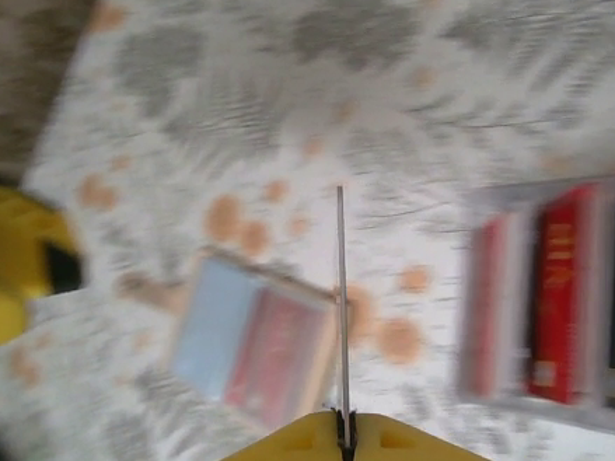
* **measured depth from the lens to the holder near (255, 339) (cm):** 38
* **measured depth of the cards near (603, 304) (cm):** 21
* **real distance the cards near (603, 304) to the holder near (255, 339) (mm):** 241
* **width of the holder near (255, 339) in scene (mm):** 98
